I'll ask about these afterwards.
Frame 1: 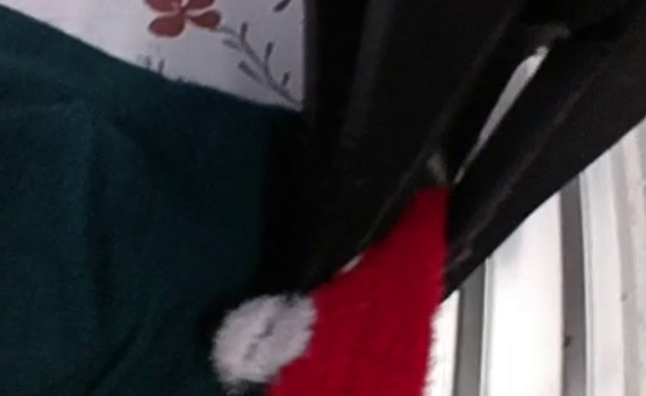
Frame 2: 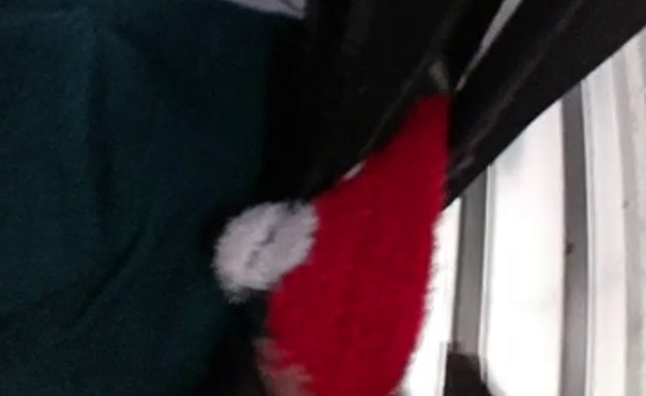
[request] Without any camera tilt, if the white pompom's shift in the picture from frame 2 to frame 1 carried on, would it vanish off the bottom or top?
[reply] bottom
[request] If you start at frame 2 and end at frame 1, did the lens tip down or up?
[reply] up
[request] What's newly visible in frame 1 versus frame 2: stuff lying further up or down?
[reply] up
